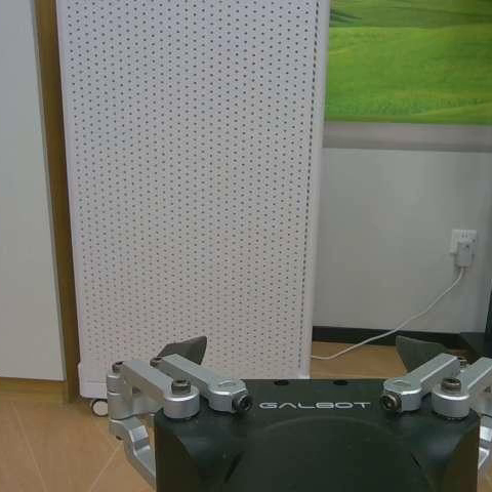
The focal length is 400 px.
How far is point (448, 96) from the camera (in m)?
1.264
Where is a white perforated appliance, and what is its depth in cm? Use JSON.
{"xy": [193, 183], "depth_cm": 85.4}
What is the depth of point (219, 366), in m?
0.935
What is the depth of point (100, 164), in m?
0.859
